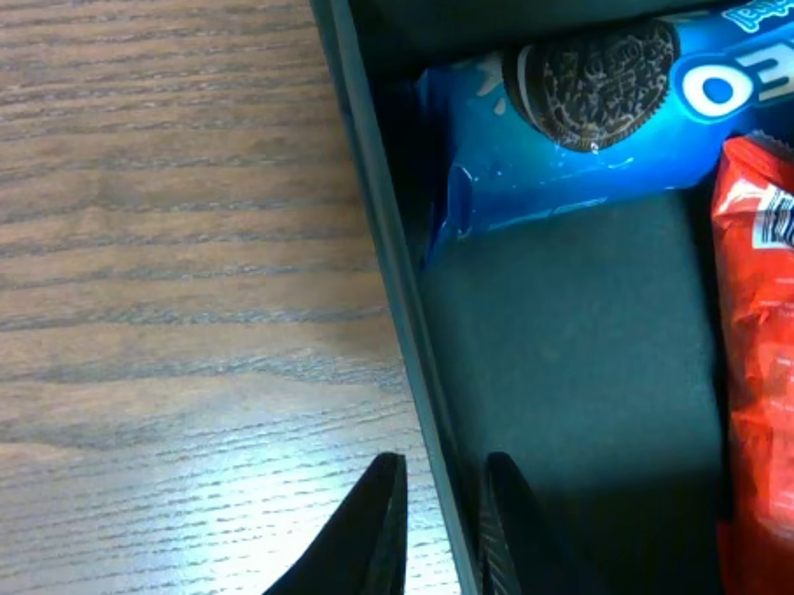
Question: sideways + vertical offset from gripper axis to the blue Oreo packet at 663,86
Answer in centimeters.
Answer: 5.2 right / 5.5 up

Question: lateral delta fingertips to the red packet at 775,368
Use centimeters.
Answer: 8.1 right

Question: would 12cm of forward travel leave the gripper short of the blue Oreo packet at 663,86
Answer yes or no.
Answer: no

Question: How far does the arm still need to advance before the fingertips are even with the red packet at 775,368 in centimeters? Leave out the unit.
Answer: 4.1

